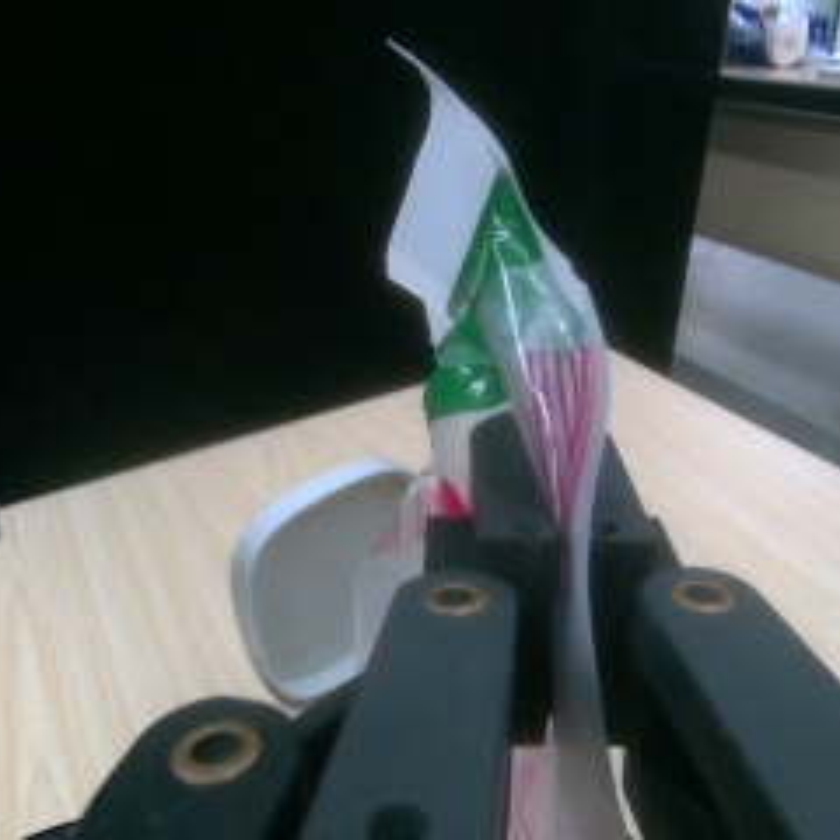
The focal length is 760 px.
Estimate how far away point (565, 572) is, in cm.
8.1
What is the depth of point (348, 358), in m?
1.200
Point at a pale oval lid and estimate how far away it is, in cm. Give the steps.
Position in the image: (316, 568)
Endpoints: (276, 691), (334, 471)
Apparent size = √((334 - 276)² + (691 - 471)²) = 228 px
Real size ≈ 7.5 cm
Distance = focal length · real size / apparent size = 760 · 7.5 / 228 = 25.0 cm
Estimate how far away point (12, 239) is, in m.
0.928
